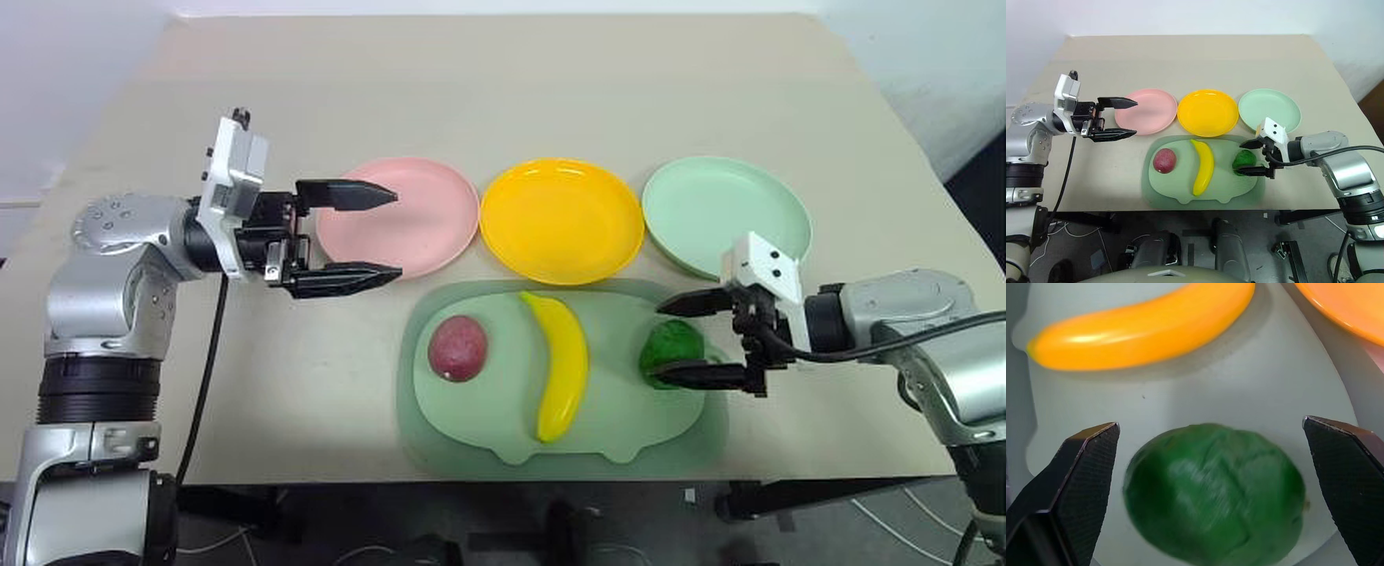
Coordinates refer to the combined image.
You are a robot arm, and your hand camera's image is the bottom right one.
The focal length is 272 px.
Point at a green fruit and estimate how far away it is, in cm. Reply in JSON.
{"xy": [1212, 494], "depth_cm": 8.2}
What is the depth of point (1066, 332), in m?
0.153
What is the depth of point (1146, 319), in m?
0.147
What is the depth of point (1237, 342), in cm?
16.0
